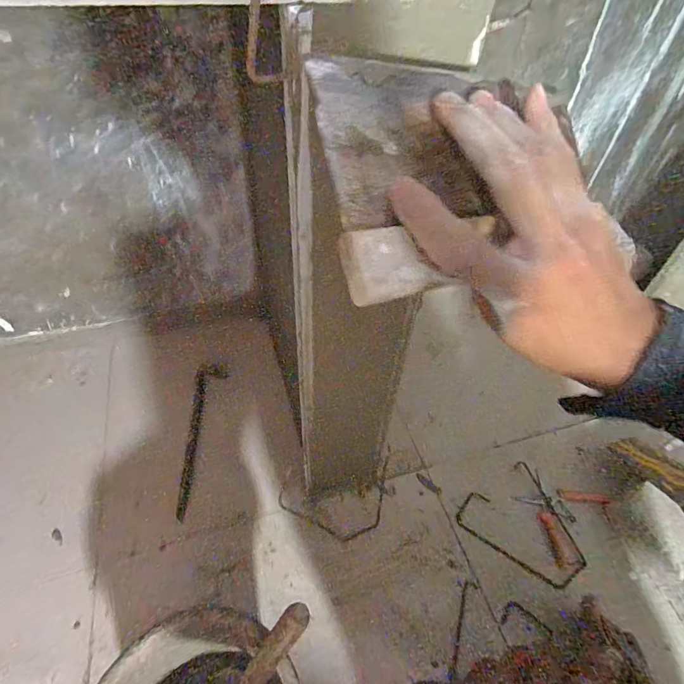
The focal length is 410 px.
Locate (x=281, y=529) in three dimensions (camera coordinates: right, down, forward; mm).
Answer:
(-106, 330, 723)

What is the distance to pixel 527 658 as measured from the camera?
602 mm

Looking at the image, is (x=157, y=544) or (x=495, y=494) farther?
(x=495, y=494)

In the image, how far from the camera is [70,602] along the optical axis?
0.639 metres

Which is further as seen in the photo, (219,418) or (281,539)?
(219,418)

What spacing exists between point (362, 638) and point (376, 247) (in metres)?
0.669

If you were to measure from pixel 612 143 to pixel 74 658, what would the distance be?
145.0 centimetres

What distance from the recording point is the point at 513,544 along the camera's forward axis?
732mm

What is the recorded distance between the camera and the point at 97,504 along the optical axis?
0.732 m

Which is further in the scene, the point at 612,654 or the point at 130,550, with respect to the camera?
the point at 130,550

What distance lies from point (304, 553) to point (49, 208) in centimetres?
76.1

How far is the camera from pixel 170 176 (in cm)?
75.6

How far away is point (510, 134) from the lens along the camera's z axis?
0.689ft

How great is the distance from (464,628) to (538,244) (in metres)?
0.665

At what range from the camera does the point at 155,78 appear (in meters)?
0.646

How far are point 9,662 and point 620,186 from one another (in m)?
1.544

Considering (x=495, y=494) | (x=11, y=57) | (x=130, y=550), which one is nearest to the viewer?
(x=11, y=57)

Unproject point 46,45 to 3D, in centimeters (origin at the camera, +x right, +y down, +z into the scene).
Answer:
(-40.9, -41.0, 57.0)

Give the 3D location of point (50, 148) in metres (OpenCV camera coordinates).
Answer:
(-0.474, -0.315, 0.672)

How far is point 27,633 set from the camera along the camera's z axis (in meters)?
0.611

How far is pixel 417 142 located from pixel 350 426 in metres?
0.633

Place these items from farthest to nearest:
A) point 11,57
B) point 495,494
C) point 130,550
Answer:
point 495,494
point 130,550
point 11,57

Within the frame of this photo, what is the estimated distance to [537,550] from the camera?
2.364 ft
